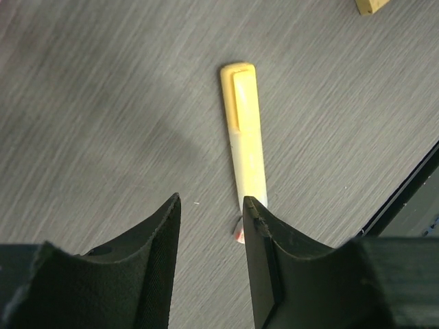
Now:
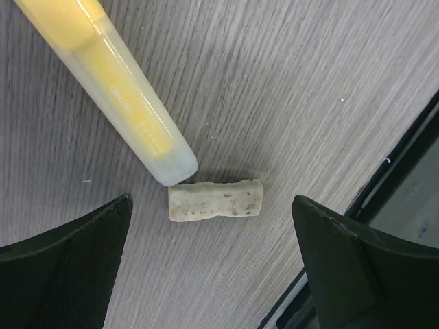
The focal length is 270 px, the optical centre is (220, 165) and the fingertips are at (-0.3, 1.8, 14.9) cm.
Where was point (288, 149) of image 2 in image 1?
[312, 210]
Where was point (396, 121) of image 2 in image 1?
[370, 207]
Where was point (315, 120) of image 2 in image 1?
[330, 196]
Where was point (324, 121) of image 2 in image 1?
[334, 198]
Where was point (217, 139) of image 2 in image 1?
[277, 194]
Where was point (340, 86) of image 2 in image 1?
[346, 179]
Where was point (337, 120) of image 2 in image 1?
[340, 199]
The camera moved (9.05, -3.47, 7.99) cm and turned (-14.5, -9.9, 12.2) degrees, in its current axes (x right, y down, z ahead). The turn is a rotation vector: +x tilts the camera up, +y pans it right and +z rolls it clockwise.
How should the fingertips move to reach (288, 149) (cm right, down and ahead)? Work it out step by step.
In image 1: (312, 210)
Lens distortion: small
Without the rotation = (312, 210) rotated by (14.5, 9.9, -12.2) degrees = (368, 115)
Disparity in x = 368 - 288 = 80 px
Pixels from centre = 368 - 220 = 148 px
Depth = (focal length · move right - pixels from centre · move ahead) / disparity = (270 · 9.05 - 148 · 7.99) / 80 = (2443.5 - 1182.52) / 80 = 1260.98 / 80 = 15.8 cm
Right of the camera = (x - centre x) · depth / focal length = (288 - 220) · 15.8 / 270 = 4.0 cm
Down from the camera = (y - centre y) · depth / focal length = (149 - 165) · 15.8 / 270 = -0.9 cm
From the fingertips = (right, down, depth) - fingertips = (4.0, -0.9, 15.8) - (-0.3, 1.8, 14.9) = (4.3, -2.7, 0.9) cm
Between the fingers? no
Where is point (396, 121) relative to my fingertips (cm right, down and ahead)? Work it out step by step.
In image 1: (370, 207)
Lens distortion: small
Without the rotation = (370, 207) rotated by (14.5, 9.9, -12.2) degrees = (439, 97)
Disparity in x = 439 - 396 = 43 px
Pixels from centre = 439 - 220 = 219 px
Depth = (focal length · move right - pixels from centre · move ahead) / disparity = (270 · 9.05 - 219 · 7.99) / 43 = (2443.5 - 1749.81) / 43 = 693.69 / 43 = 16.1 cm
Right of the camera ≈ 10.7 cm
Down from the camera ≈ -2.7 cm
From the fingertips = (right, down, depth) - fingertips = (10.7, -2.7, 16.1) - (-0.3, 1.8, 14.9) = (11.0, -4.5, 1.2) cm
Between the fingers? no
